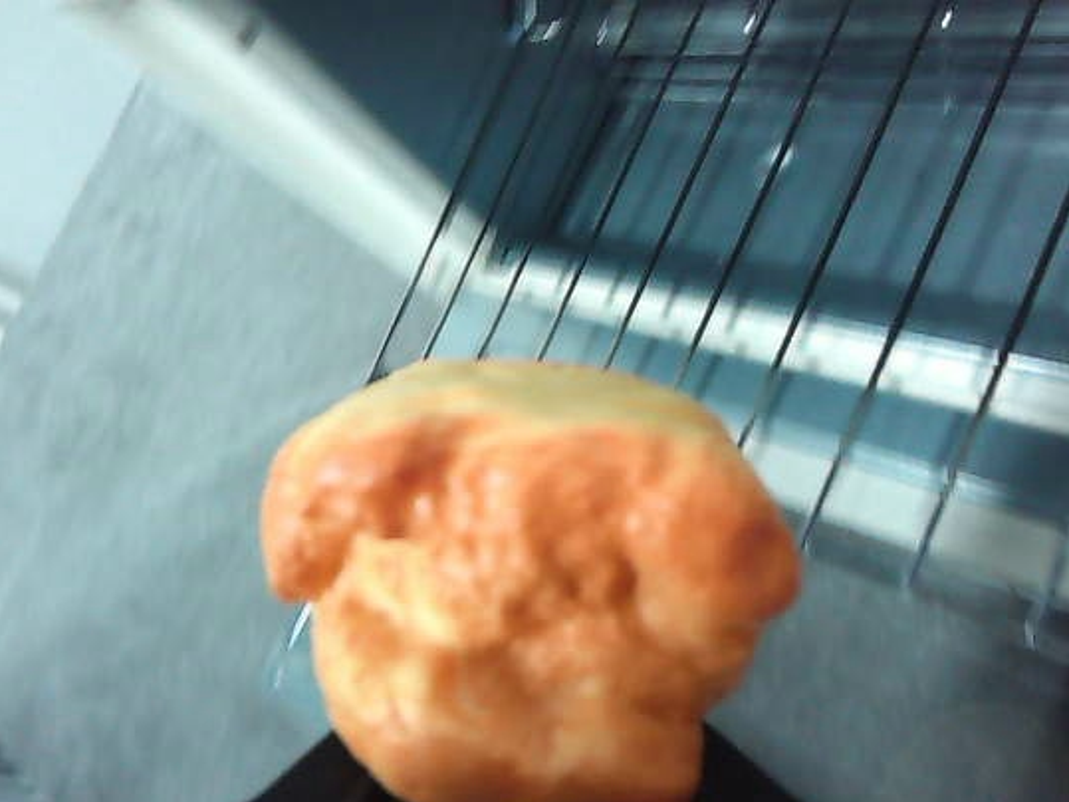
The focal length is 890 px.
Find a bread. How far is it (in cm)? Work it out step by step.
Pixel: (530, 596)
Opposite edges: (273, 466), (724, 695)
Apparent size = √((724 − 273)² + (695 − 466)²) = 506 px
Actual size ≈ 4.5 cm
Distance from the camera = focal length × actual size / apparent size = 890 × 4.5 / 506 = 7.9 cm
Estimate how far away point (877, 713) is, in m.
0.245
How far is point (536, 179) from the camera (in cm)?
32.6
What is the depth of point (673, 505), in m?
0.072
